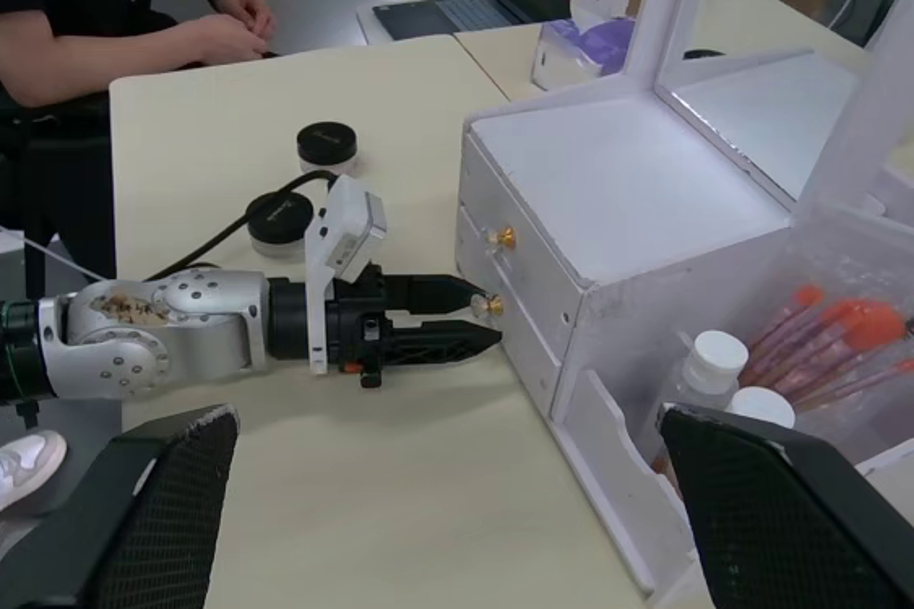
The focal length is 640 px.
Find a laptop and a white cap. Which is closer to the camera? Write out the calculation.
Laptop: at (461, 12), depth: about 118.5 cm
White cap: at (757, 403), depth: about 24.6 cm
Compare the depths: 24.6 < 118.5
Closer to the camera: white cap
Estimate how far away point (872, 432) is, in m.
0.324
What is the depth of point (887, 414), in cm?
32.0
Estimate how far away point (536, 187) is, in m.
0.336
